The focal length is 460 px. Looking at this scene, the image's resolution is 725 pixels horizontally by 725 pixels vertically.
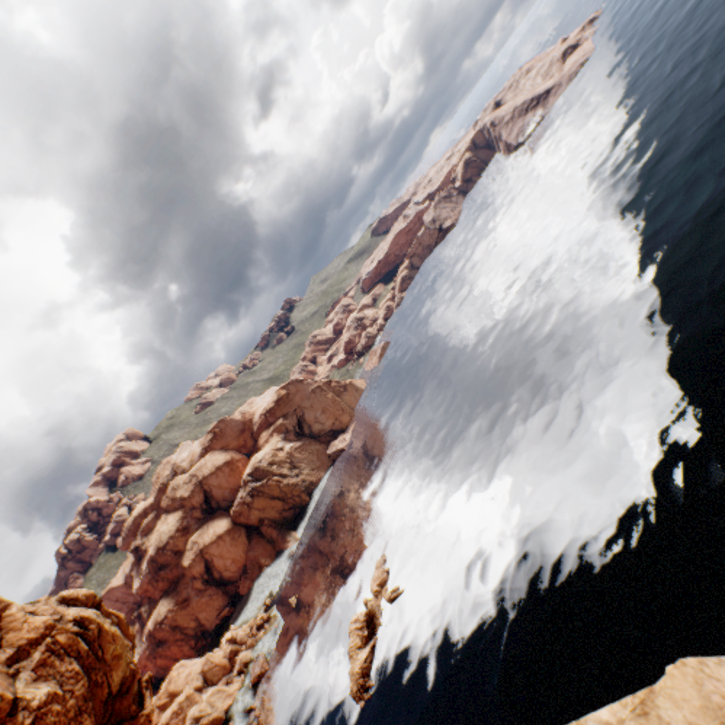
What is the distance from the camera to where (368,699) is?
153 ft

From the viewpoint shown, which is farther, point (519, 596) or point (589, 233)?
point (589, 233)

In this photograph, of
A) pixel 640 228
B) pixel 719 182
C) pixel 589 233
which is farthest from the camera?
pixel 589 233

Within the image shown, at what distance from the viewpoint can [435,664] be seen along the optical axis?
41.6 m

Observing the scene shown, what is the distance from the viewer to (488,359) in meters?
69.9

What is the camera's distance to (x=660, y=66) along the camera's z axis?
80153mm

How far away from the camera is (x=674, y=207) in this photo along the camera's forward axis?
5227cm

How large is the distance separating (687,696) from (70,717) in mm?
50300

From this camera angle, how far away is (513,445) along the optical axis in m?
51.5

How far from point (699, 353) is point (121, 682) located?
6036cm

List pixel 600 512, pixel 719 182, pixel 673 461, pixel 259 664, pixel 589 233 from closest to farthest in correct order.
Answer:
pixel 673 461 → pixel 600 512 → pixel 719 182 → pixel 589 233 → pixel 259 664

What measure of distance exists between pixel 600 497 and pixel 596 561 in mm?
5240

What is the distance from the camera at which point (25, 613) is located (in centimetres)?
4085

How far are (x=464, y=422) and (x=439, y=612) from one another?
85.8 ft

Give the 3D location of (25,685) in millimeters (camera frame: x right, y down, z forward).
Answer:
(-27296, 26170, 36374)

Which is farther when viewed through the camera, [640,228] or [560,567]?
[640,228]

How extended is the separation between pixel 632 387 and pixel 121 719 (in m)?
57.0

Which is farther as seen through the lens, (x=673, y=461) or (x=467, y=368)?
(x=467, y=368)

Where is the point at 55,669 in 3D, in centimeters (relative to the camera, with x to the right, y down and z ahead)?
(-2637, 2643, 3873)

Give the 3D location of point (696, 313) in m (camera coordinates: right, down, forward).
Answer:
(28.30, -4.11, 40.20)

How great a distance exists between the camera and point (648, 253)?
5124cm

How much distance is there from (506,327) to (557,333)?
45.7 feet

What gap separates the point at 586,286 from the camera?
58295 millimetres
